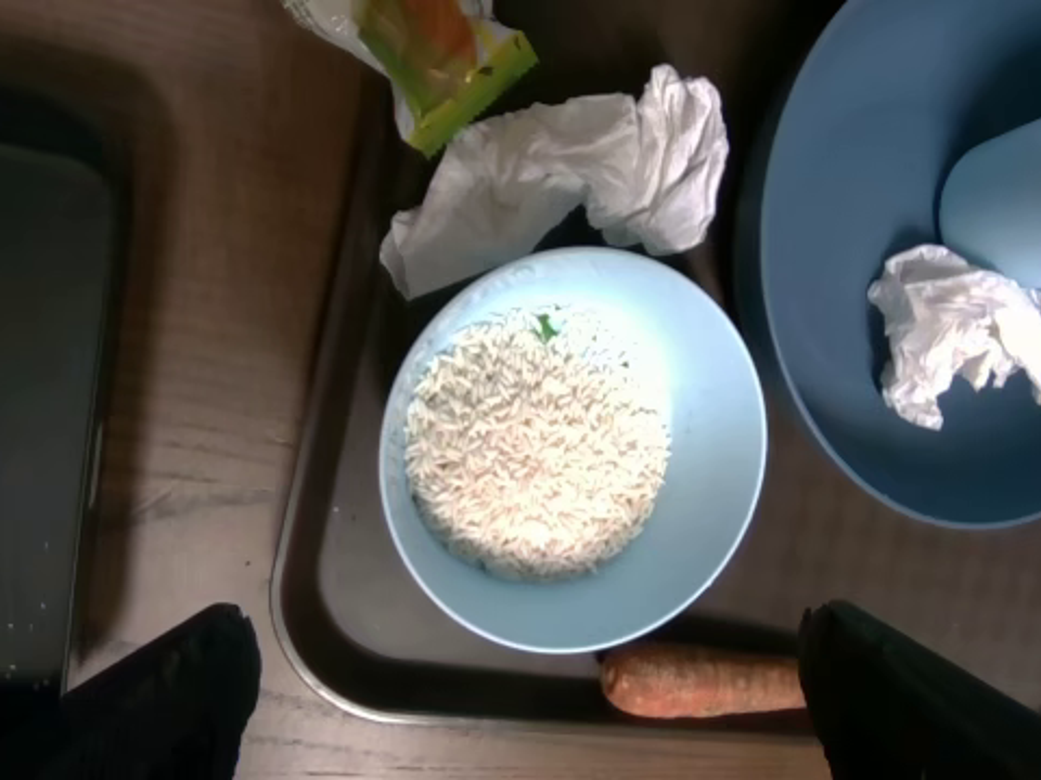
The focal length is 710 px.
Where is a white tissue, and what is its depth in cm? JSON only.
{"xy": [979, 326], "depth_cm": 25.4}
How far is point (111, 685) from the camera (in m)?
0.069
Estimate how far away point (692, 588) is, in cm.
21.8
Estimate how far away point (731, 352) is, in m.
0.217
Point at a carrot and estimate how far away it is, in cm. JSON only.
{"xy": [664, 681], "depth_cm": 24.7}
